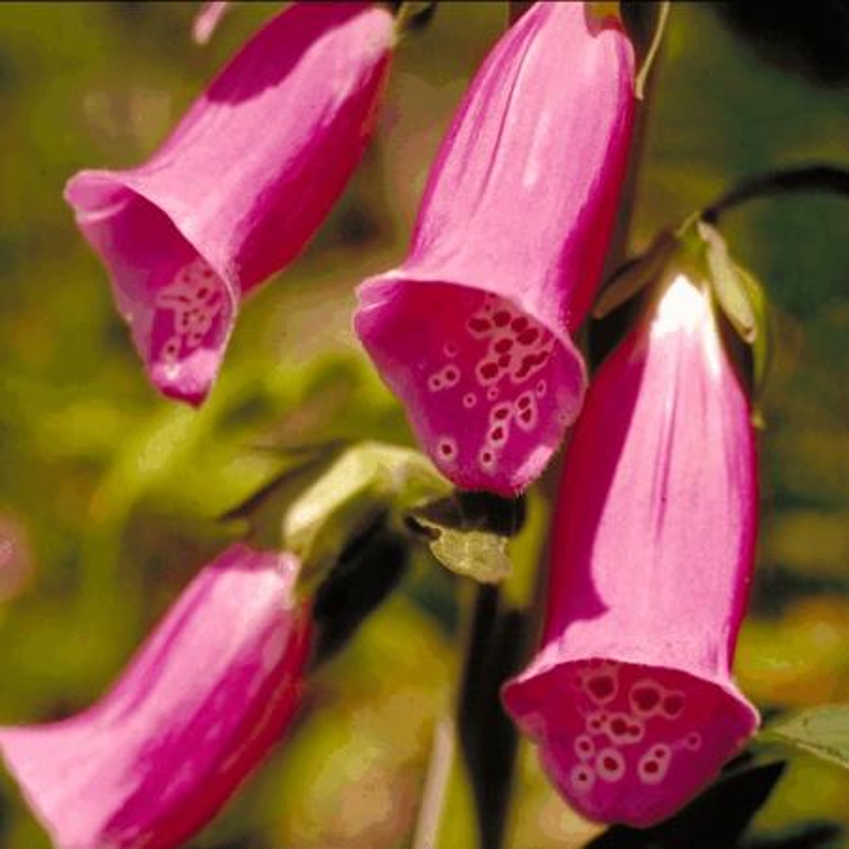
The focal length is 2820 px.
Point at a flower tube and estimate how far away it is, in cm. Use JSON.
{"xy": [648, 574], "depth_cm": 24.7}
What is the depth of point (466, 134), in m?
0.25
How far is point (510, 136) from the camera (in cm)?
24.7
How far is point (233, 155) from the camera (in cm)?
26.0
